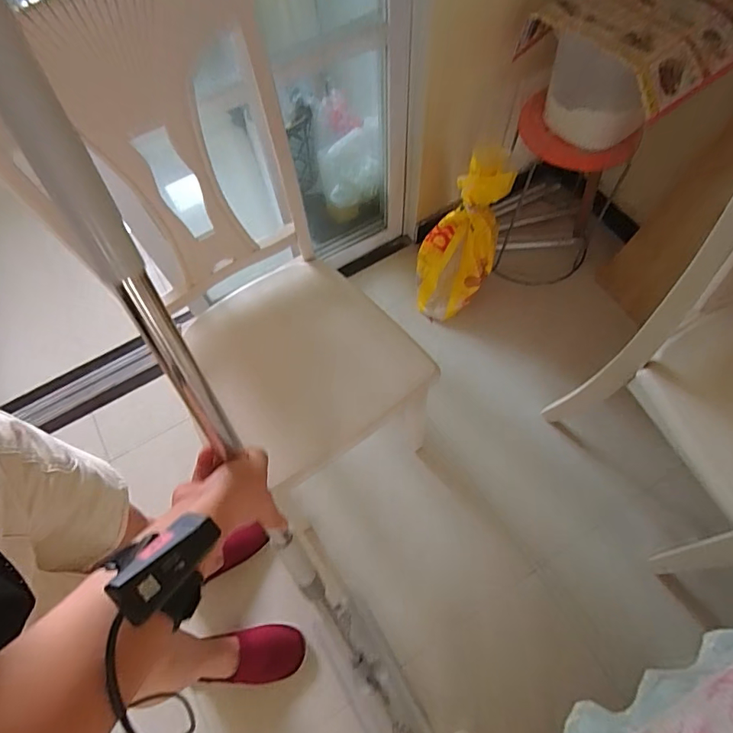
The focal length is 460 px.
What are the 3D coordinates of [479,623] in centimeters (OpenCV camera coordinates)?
(26.0, 59.0, 105.7)

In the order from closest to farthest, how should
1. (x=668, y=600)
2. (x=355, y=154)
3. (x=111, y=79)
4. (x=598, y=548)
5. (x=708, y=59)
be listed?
(x=111, y=79), (x=708, y=59), (x=668, y=600), (x=598, y=548), (x=355, y=154)

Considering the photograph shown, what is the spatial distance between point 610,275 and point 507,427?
587 mm

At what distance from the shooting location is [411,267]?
146.0cm

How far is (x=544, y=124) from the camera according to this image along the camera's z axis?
1.171 m

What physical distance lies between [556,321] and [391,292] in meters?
0.511

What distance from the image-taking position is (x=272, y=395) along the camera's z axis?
853 mm

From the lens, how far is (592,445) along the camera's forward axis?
1.207m

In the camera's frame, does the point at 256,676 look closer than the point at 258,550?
Yes

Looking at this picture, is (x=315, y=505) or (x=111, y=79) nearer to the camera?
(x=111, y=79)

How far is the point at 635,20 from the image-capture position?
88.1cm

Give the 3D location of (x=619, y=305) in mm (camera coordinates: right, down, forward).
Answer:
(755, -183, 1373)

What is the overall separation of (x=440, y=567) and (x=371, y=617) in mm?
200

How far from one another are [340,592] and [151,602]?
0.921 meters

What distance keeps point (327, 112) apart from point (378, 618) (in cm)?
143.4

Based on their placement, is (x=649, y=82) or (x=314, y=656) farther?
(x=314, y=656)

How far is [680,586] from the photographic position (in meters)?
1.043

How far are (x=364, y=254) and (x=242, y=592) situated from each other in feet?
3.444

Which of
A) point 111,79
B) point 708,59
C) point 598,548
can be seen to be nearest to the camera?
point 111,79

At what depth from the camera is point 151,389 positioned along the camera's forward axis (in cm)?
131.9

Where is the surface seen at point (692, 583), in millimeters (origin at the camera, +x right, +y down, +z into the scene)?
(730, 486, 1030)

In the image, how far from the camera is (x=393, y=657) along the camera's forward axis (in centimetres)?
105.1

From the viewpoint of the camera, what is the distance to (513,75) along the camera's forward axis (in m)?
1.177
